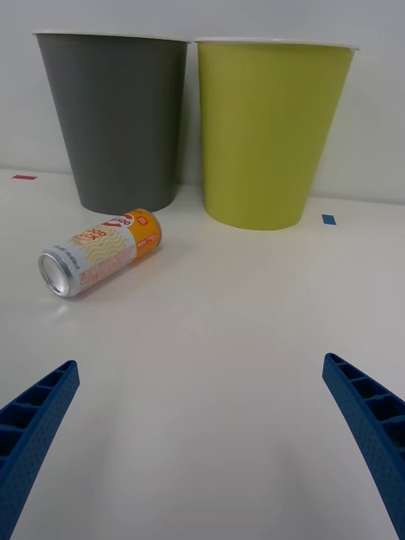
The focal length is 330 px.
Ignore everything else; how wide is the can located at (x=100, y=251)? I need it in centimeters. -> The can located at (x=100, y=251): about 5 cm.
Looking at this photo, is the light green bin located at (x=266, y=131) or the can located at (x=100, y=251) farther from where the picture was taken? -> The light green bin is the farther one.
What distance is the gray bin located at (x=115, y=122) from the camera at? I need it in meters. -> Its depth is about 0.43 m.
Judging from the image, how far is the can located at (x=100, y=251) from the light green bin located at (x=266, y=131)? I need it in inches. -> I'd say 10 in.
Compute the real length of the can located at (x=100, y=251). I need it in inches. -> 6 in end to end.
